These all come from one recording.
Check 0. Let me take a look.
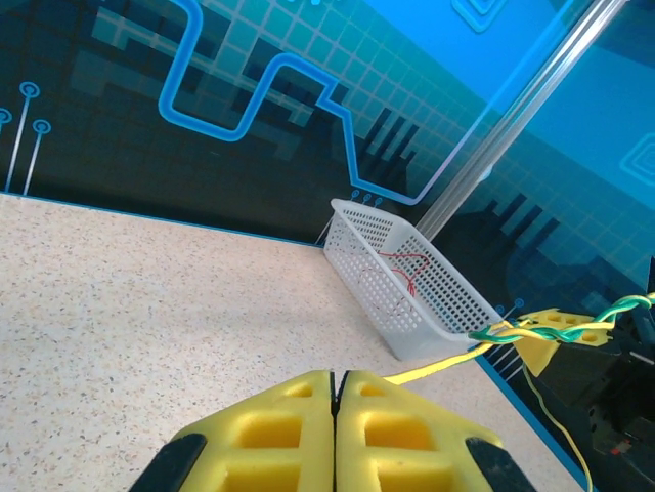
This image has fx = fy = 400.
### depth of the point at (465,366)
752 mm

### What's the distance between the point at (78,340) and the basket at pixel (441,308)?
645 mm

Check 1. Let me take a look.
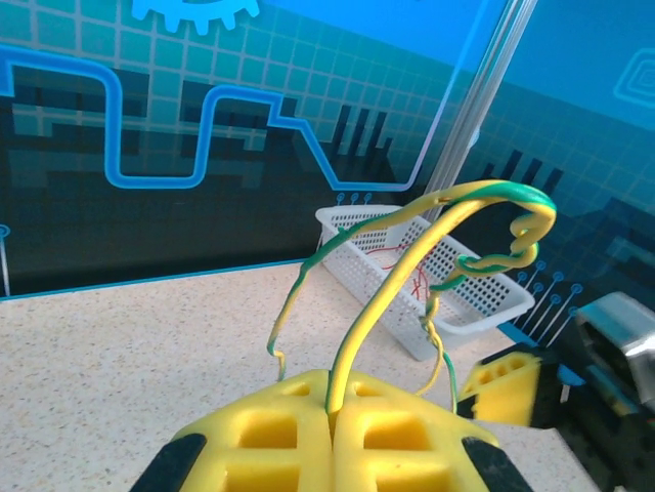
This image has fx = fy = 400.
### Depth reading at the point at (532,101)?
743 mm

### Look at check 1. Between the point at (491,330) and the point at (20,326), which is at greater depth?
The point at (491,330)

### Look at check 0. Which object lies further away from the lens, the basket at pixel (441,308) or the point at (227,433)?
The basket at pixel (441,308)

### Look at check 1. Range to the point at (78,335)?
477 mm

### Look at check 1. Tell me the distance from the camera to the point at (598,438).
244 mm

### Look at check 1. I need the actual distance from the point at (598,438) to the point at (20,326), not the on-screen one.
572 mm

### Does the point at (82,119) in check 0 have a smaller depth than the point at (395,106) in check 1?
Yes

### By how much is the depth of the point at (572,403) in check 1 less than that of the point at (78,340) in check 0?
104 mm

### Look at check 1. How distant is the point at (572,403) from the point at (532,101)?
644 mm

